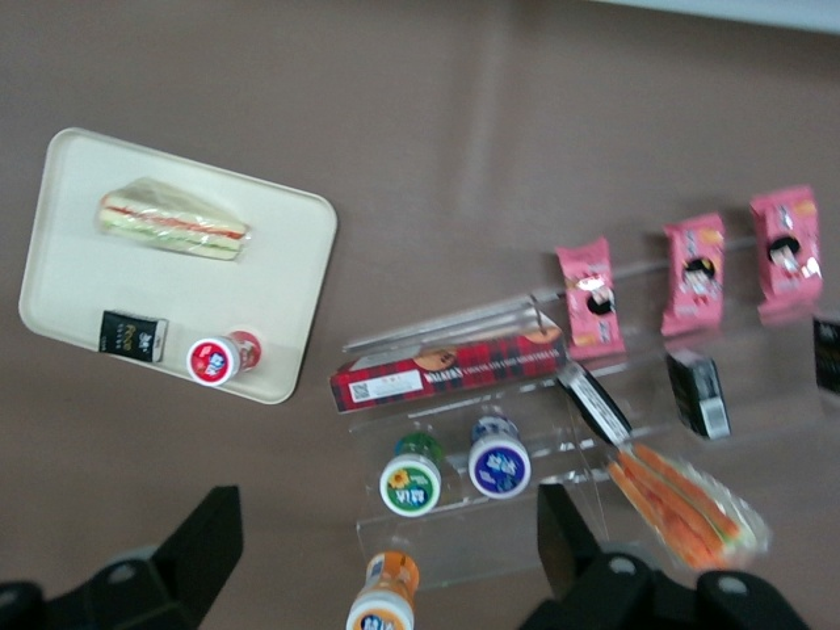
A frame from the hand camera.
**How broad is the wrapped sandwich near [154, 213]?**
78 millimeters

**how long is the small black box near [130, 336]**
78 millimeters

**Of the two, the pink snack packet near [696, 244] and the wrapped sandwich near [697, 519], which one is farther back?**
the pink snack packet

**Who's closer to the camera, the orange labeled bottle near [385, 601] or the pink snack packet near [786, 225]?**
the orange labeled bottle

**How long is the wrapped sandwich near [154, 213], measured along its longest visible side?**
180 millimeters

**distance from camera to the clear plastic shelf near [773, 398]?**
589 millimeters

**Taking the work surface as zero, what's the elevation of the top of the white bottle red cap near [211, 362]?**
82 millimeters

